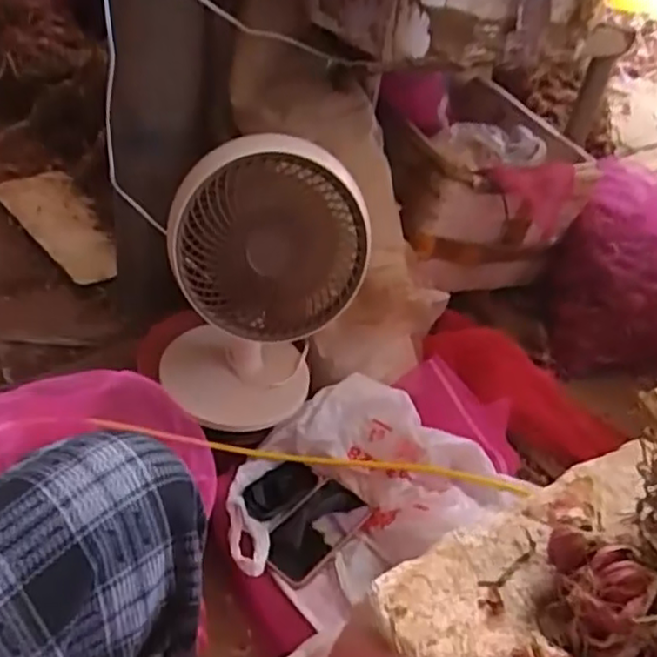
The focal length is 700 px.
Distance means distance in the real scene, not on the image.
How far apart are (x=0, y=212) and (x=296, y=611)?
114.8cm

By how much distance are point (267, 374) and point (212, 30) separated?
470 mm

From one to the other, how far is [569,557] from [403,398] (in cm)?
43.8

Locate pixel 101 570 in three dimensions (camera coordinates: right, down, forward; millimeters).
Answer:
(-136, 145, 397)

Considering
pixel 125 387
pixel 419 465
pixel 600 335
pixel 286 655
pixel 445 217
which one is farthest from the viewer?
pixel 600 335

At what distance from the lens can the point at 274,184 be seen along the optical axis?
790mm

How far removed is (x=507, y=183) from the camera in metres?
1.301

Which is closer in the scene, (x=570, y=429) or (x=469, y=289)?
(x=570, y=429)

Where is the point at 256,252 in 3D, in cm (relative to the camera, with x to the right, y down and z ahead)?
(-8.7, -8.8, 82.2)

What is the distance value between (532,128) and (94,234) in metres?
0.952

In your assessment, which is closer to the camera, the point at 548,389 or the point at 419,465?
the point at 419,465

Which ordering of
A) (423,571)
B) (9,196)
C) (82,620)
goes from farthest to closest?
(9,196)
(423,571)
(82,620)

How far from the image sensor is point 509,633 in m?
0.551

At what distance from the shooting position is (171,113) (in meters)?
1.081

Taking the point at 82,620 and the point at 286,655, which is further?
the point at 286,655

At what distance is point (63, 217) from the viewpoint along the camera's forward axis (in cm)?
154.3

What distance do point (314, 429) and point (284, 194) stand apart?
332mm

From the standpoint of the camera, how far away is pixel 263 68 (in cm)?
103.5

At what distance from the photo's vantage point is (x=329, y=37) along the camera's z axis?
1043 millimetres

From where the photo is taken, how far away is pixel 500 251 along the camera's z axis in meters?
1.371

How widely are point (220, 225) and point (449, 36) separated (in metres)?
0.437

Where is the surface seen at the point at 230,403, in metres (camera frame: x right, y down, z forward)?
(-0.138, 0.104, 0.950)

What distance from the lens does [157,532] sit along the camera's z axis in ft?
1.406
